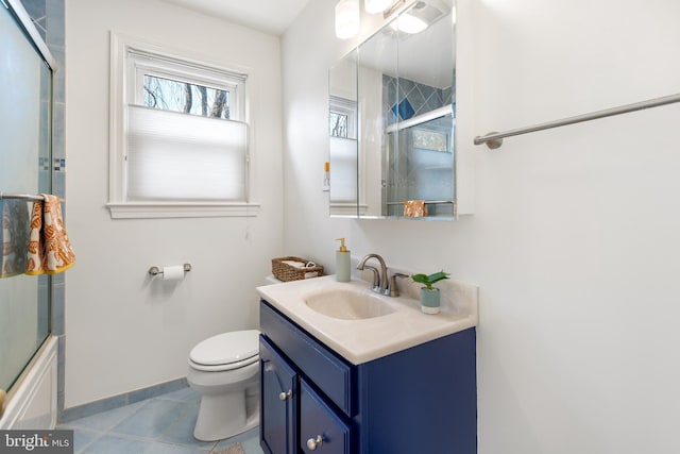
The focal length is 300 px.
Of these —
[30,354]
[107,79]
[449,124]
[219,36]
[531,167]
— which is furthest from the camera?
[219,36]

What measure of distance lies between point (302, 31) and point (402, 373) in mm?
2133

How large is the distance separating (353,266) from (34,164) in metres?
1.57

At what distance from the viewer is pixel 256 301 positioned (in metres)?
2.24

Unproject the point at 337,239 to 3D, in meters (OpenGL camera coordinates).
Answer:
(-0.01, -0.07, -1.67)

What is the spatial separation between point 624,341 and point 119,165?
233 cm

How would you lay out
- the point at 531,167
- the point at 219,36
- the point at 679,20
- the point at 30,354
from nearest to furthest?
the point at 679,20, the point at 531,167, the point at 30,354, the point at 219,36

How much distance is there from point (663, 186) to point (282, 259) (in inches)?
70.3

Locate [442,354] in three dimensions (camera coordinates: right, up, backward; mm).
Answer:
(311, -386, -904)

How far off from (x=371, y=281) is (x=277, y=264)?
766 mm

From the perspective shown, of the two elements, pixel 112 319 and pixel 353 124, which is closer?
pixel 353 124

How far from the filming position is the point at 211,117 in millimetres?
2049

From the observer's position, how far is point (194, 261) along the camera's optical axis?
201cm

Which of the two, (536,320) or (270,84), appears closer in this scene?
(536,320)

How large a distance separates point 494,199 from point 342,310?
778mm

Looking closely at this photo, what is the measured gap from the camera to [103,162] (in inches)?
68.4

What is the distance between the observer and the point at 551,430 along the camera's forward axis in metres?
0.81

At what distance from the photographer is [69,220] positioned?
5.45 feet

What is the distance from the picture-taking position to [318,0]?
1831mm

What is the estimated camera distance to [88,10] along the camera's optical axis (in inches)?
66.4

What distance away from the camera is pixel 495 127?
940 millimetres

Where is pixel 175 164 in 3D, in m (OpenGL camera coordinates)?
(-1.07, 0.41, -1.94)

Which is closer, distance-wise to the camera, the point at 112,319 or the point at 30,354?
the point at 30,354
